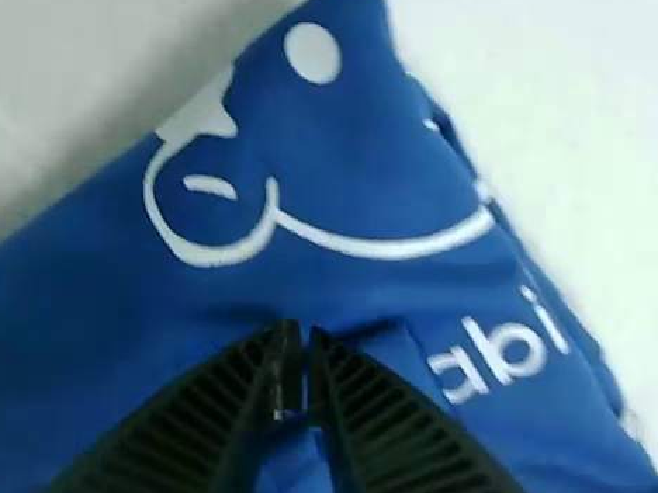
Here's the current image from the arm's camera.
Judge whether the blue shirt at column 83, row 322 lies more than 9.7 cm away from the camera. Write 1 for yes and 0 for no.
1
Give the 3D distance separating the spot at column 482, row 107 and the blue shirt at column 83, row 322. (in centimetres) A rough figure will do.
Around 11 cm, point to point.
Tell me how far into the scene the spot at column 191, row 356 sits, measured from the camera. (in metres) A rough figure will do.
Close to 0.14 m.
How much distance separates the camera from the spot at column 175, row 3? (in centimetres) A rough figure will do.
Maybe 14 cm.
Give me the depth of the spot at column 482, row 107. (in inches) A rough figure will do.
Approximately 6 in.
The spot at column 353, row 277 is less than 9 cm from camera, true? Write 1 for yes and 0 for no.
0
